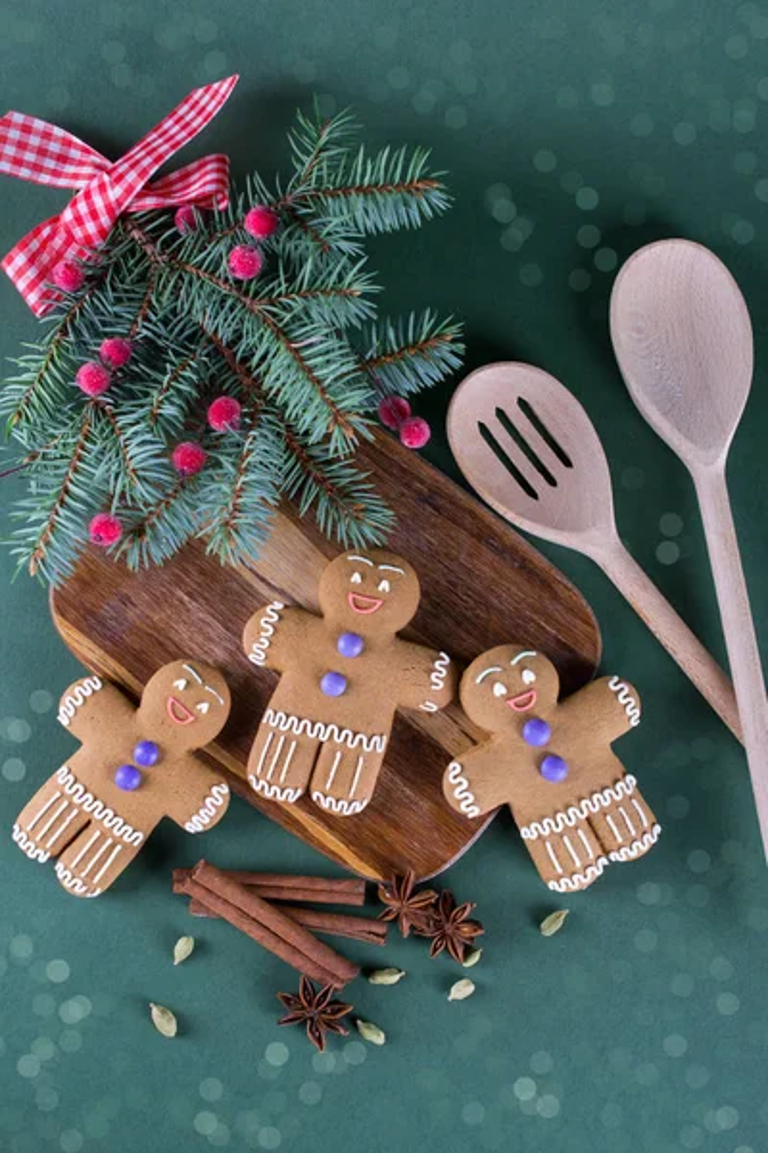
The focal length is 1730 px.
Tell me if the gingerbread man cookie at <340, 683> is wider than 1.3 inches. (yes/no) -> Yes.
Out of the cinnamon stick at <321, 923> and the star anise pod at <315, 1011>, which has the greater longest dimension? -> The cinnamon stick.
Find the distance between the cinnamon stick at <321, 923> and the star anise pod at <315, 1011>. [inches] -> Approx. 1.4 inches.
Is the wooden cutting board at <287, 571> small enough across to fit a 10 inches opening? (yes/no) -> Yes.
